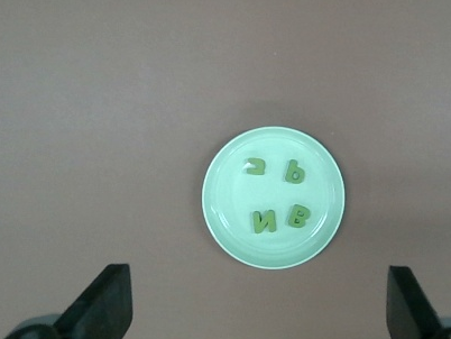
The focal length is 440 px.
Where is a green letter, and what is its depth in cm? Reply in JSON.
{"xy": [261, 221], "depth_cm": 62.4}
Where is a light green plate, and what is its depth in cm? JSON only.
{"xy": [274, 189], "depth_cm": 63.1}
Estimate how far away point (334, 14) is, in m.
0.646
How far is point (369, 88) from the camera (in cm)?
64.5
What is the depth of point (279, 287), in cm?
63.2
